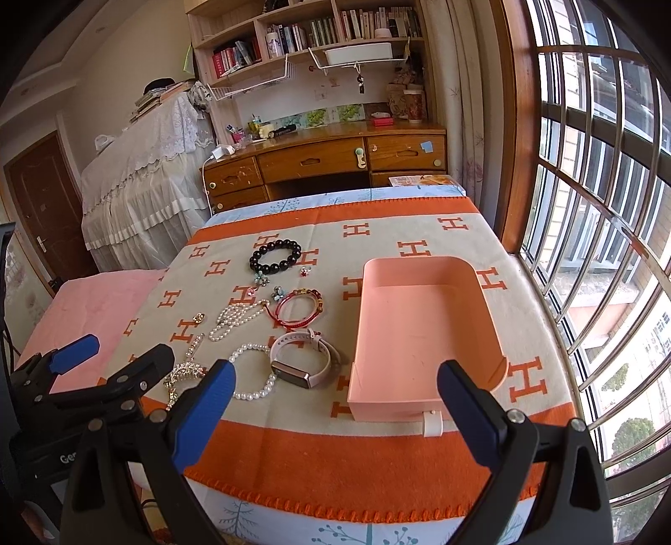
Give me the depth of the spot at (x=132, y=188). 112.2 cm.
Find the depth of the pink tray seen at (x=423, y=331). 26.6 cm.
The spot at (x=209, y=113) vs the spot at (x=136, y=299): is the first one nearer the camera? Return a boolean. False
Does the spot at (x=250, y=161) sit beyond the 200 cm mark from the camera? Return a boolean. False
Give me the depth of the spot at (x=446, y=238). 38.2 cm.
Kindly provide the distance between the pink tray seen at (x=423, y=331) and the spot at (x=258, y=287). 24.4 cm.
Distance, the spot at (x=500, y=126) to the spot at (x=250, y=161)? 105.7 cm.
